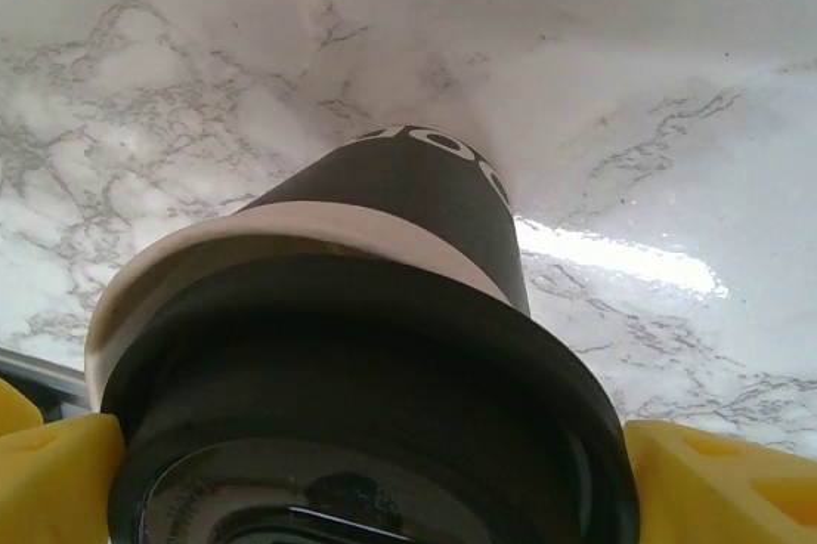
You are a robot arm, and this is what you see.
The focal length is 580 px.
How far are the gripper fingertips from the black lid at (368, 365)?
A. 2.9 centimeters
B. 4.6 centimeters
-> A
